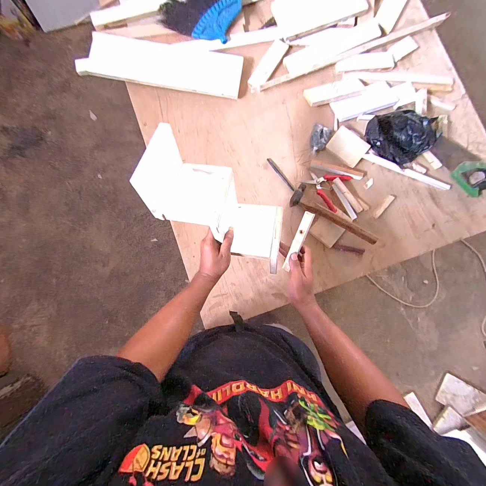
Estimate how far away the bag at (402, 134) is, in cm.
74.2
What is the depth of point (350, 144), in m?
0.767
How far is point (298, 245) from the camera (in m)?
0.485
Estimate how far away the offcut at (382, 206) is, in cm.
77.1
